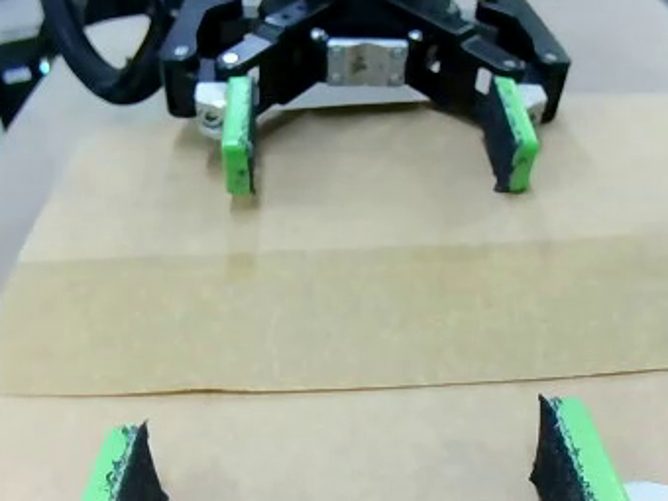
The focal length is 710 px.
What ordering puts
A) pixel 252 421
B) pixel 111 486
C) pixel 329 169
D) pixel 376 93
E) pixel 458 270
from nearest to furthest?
1. pixel 111 486
2. pixel 252 421
3. pixel 458 270
4. pixel 329 169
5. pixel 376 93

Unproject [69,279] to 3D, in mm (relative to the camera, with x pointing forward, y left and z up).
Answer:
(208, 81, -9)

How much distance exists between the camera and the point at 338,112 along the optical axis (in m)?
0.28

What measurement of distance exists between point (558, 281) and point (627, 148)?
0.08 m

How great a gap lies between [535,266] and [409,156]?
6.9 centimetres

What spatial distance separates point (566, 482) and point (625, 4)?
64.5cm

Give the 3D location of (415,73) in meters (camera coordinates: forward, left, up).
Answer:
(0.270, -0.032, 0.068)

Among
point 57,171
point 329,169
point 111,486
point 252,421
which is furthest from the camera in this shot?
point 57,171

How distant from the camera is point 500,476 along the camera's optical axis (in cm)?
14.2

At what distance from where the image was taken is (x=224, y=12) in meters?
0.26

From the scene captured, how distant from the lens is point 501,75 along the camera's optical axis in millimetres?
242

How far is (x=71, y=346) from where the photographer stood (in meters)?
0.18

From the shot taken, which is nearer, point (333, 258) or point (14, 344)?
point (14, 344)

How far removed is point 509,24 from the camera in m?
0.26

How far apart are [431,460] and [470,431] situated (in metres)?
0.01

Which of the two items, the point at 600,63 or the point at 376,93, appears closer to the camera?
the point at 376,93

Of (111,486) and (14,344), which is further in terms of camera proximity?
(14,344)

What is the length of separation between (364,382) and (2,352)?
98 mm

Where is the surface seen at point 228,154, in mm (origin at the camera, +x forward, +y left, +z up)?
(219, 32, 30)

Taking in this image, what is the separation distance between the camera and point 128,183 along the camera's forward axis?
24.7cm

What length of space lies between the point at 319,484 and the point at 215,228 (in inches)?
4.08

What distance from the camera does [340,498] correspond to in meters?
0.14

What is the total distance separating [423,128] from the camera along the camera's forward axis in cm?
26.3
